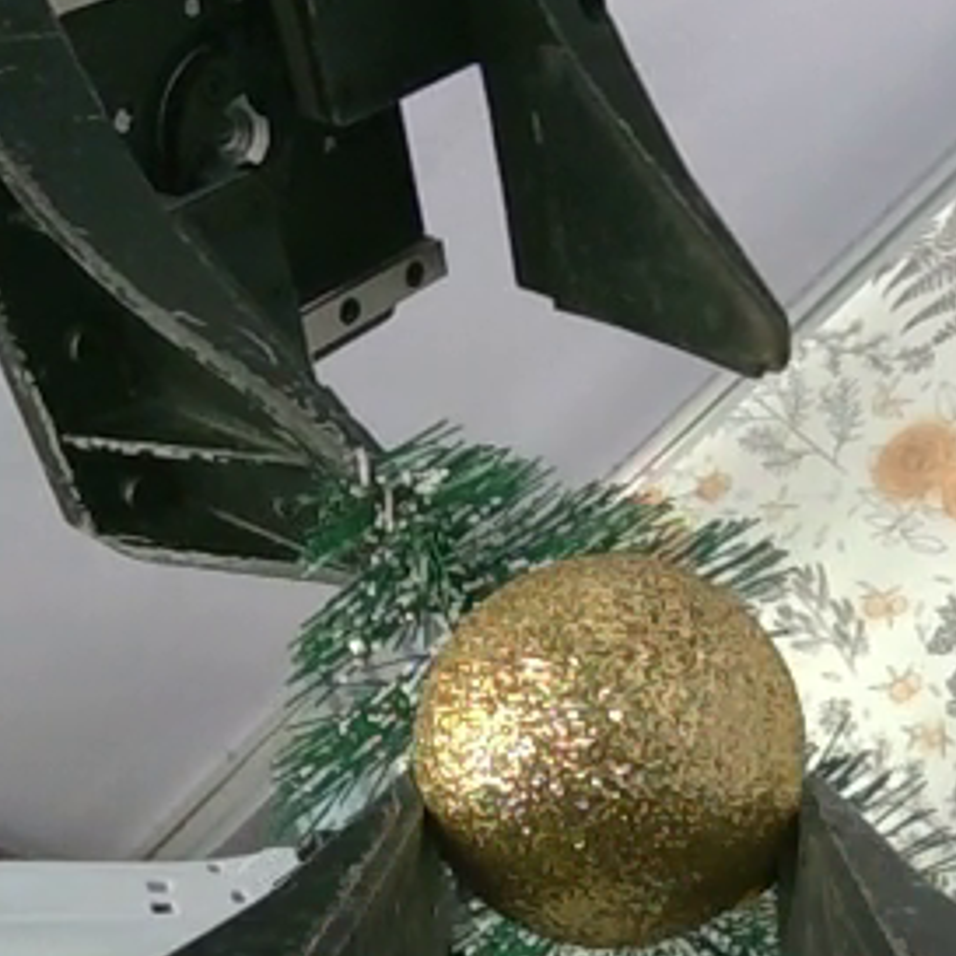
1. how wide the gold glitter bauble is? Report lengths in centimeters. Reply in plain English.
It measures about 3.5 cm.
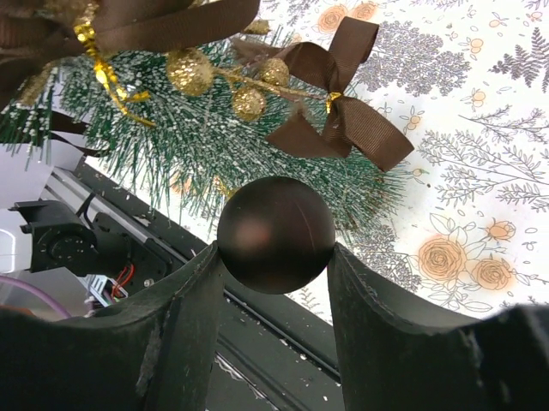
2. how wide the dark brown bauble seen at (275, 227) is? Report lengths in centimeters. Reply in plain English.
It measures about 4.7 cm.
